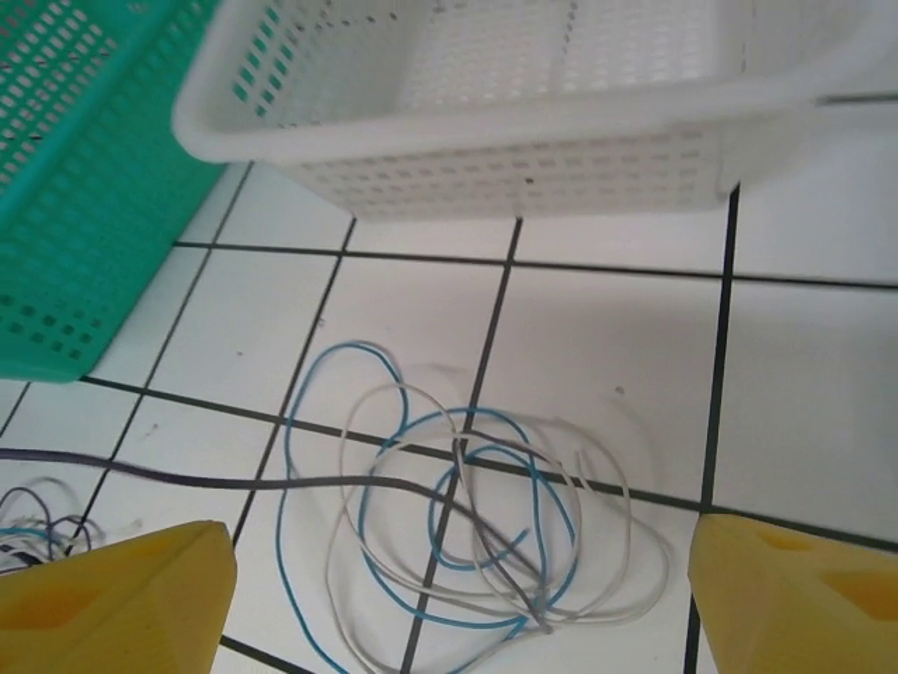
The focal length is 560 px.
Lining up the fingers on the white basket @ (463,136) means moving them 0.2 centimeters right and 5.2 centimeters up.
